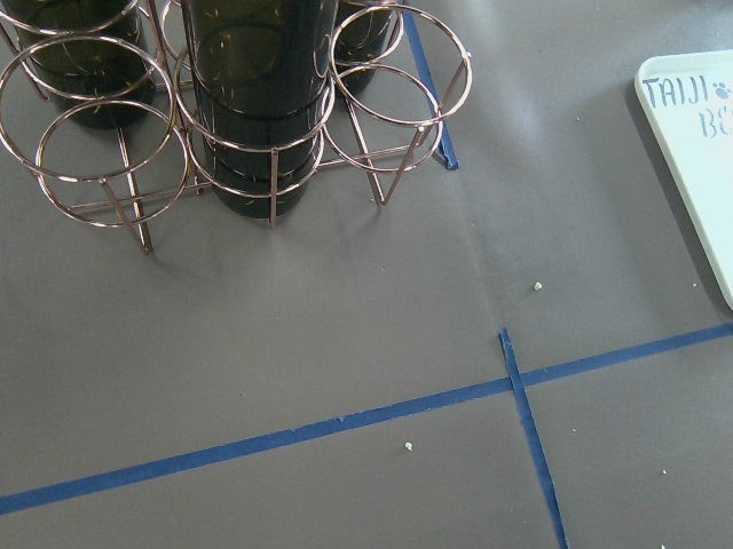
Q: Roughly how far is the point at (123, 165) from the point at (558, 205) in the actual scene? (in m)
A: 0.342 metres.
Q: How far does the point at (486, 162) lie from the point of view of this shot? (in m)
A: 0.445 metres.
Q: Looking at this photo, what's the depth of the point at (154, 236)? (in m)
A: 0.372 metres.
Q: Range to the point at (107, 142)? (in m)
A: 0.384 metres.
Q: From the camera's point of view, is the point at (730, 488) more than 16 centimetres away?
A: Yes.
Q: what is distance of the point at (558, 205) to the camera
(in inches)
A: 17.6 inches.
